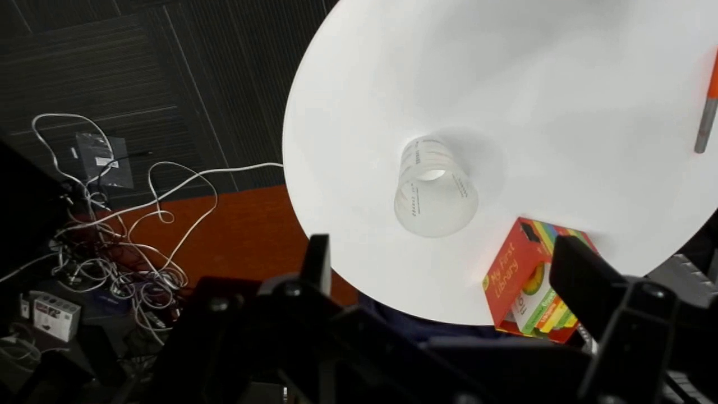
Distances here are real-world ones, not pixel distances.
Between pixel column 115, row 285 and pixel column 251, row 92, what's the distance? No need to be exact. Roughly 1.24 m.
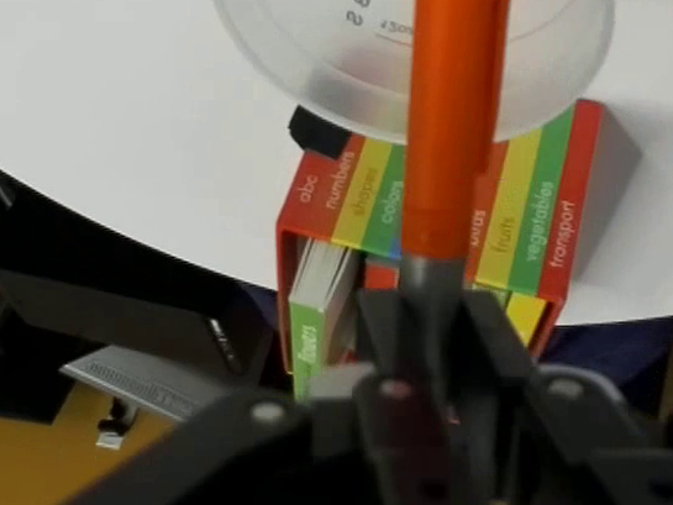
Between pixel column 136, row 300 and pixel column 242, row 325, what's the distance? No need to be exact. Roughly 0.19 m.
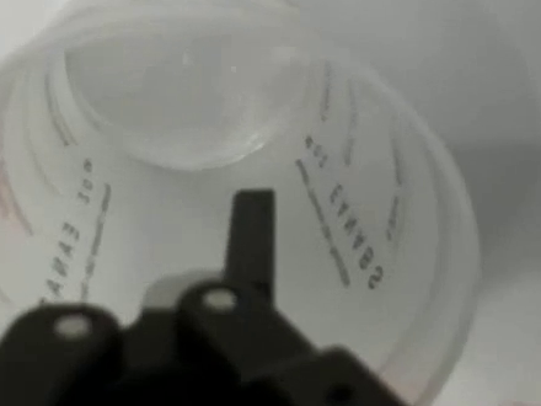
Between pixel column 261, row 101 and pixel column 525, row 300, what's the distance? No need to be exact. Roughly 0.11 m.
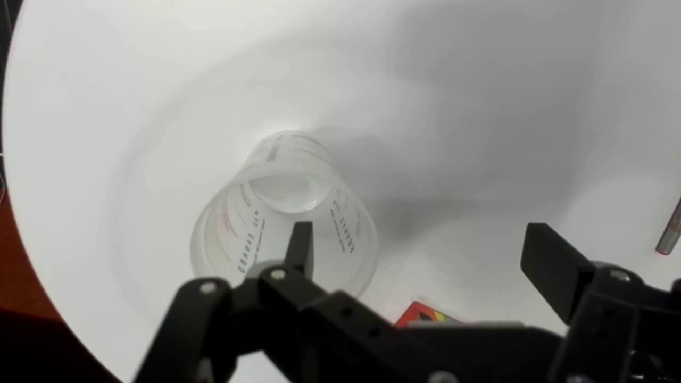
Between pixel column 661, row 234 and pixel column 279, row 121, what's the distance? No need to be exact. Roughly 0.36 m.
